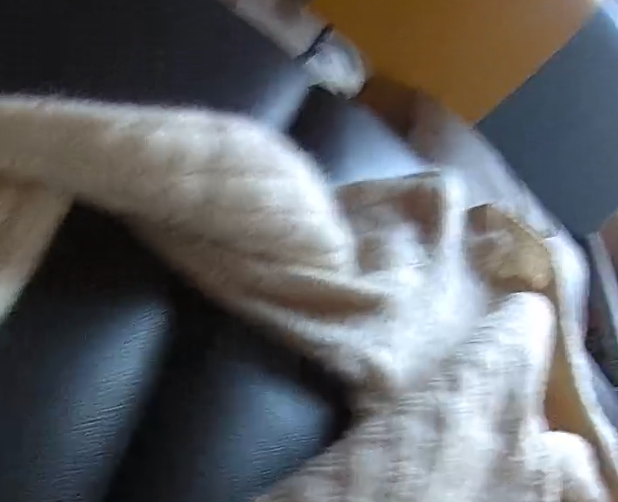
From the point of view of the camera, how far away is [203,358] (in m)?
0.227

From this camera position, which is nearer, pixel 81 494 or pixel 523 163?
pixel 81 494

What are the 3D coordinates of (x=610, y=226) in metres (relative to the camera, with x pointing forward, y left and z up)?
(1.351, -0.843, 0.116)

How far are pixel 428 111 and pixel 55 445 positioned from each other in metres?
0.861

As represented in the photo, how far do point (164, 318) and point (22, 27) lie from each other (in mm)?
237

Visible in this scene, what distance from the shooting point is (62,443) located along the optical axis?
6.83 inches

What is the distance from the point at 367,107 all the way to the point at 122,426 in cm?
86.5

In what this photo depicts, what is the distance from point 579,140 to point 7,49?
101.4cm

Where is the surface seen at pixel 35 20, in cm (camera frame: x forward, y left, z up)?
(31.8, 17.9, 17.3)

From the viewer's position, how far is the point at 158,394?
0.678ft

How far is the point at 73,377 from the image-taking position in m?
0.192

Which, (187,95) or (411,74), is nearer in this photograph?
(187,95)

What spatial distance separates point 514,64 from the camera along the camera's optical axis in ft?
3.050

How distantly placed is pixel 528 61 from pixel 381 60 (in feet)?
0.914

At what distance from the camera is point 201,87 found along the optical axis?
0.385 m

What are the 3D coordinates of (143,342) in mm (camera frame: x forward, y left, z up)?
(218, 70, -38)

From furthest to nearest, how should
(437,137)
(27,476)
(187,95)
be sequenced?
(437,137) → (187,95) → (27,476)

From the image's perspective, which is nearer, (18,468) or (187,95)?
(18,468)

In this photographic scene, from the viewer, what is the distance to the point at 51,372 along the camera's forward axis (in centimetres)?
18.8

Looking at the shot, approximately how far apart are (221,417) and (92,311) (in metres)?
0.071

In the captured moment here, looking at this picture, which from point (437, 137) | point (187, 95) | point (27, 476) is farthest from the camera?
point (437, 137)

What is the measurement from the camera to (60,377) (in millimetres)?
189

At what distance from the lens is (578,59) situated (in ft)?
2.988
